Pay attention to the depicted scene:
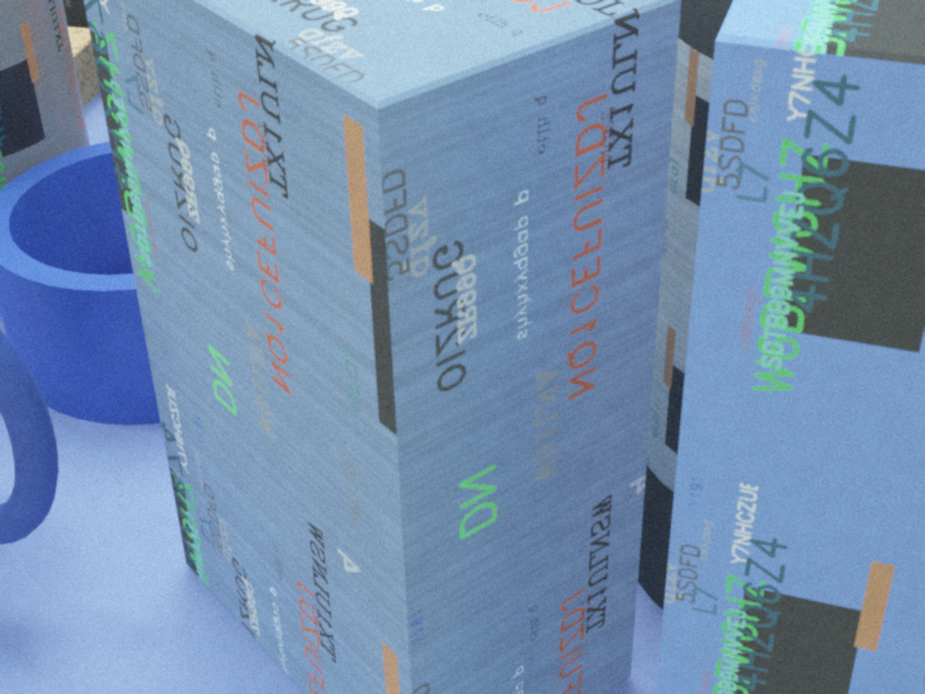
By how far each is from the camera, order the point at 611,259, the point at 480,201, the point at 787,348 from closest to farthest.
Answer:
the point at 787,348 < the point at 480,201 < the point at 611,259

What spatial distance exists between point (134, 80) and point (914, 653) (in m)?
0.179

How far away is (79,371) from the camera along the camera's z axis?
0.418m

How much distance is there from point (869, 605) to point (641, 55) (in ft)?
0.326

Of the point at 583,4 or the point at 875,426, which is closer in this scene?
the point at 875,426

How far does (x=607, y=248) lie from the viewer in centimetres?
26.3

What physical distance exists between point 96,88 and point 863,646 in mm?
455

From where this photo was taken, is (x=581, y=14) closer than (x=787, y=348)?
No

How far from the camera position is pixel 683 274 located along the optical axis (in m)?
0.306

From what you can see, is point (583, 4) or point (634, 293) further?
point (634, 293)

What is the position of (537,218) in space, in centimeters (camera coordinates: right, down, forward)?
(1.3, -2.2, 24.7)

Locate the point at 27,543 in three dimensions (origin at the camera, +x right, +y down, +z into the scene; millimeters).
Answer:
(-117, 53, 387)

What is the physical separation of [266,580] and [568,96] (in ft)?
0.489

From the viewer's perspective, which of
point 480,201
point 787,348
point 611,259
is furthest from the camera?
point 611,259

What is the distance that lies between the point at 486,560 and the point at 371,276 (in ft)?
0.248

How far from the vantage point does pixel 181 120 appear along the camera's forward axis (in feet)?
0.890

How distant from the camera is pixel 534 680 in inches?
12.48

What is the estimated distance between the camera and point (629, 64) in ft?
0.799

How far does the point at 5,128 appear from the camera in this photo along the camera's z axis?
44.5 centimetres

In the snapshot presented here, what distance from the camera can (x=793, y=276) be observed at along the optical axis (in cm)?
20.6

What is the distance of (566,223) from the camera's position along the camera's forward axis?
0.828ft

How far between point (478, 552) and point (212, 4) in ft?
0.376

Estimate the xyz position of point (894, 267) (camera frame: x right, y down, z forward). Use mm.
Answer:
(60, -11, 200)
